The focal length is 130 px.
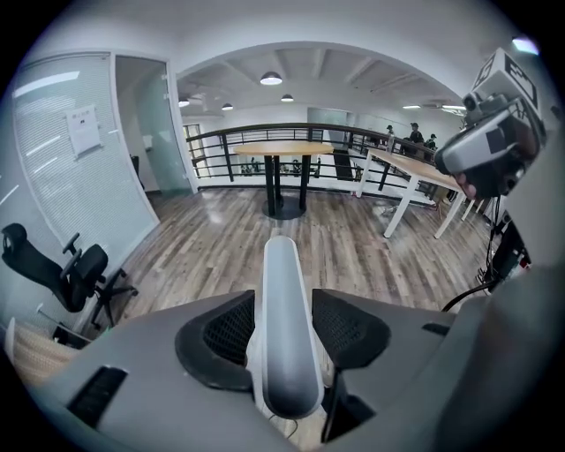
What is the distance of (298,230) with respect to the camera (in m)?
1.345

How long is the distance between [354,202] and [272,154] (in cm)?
147.1

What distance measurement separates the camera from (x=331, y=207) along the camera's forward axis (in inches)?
67.23

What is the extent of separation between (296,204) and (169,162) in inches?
93.86

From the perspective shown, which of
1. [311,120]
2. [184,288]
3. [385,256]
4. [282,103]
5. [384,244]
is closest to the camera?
[184,288]

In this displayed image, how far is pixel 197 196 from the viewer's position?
209.1 centimetres

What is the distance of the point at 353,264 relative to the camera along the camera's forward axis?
1016mm

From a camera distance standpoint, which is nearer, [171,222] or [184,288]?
[184,288]

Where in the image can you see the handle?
(282, 327)

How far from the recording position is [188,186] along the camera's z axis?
2133mm

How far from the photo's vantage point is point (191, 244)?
1219mm

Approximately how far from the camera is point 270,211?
4.949ft

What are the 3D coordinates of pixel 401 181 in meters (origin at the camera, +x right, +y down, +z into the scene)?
(2.242, -0.847, 1.985)

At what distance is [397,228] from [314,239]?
1116mm

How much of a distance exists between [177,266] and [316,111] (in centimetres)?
844.6

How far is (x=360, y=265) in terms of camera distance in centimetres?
100.4

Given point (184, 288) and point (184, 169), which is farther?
point (184, 169)

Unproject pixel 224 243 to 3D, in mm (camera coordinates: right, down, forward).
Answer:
(-572, 171, 1231)
